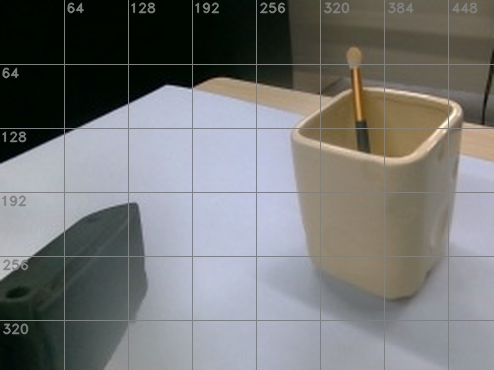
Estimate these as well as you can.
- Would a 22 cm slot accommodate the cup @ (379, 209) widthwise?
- Yes
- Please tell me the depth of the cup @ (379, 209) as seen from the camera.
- 22.1 cm
